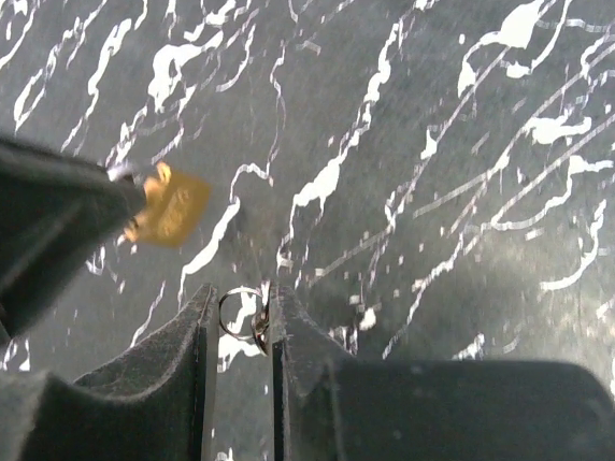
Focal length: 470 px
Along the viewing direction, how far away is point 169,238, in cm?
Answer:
Looking through the camera, point 169,238 is about 22.3cm away.
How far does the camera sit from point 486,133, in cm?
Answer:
The distance from the camera to point 486,133 is 20.8cm.
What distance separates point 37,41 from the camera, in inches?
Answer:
Point 37,41 sits 12.7in from the camera.
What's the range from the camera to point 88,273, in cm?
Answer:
The estimated depth of point 88,273 from the camera is 27.8cm.
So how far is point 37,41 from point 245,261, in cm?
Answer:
A string stretched from point 37,41 to point 245,261 would measure 24.0cm.
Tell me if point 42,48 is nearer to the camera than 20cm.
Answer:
no
